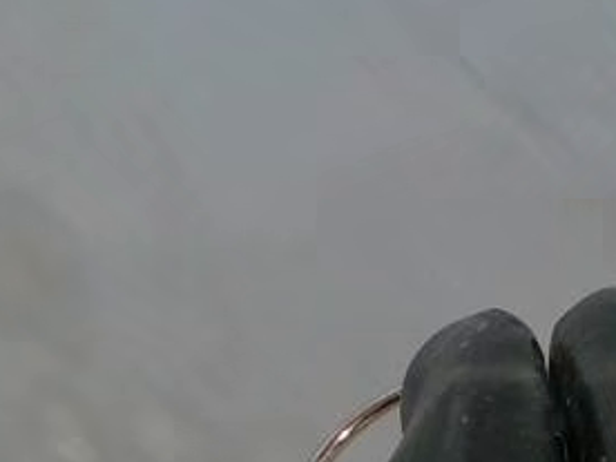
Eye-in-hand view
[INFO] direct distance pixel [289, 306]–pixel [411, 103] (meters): 0.072
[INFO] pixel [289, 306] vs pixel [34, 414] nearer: pixel [289, 306]
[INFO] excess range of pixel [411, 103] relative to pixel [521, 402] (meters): 0.175
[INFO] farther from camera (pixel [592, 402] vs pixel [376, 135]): pixel [376, 135]
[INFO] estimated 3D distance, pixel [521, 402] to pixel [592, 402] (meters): 0.006
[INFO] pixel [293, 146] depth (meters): 0.262
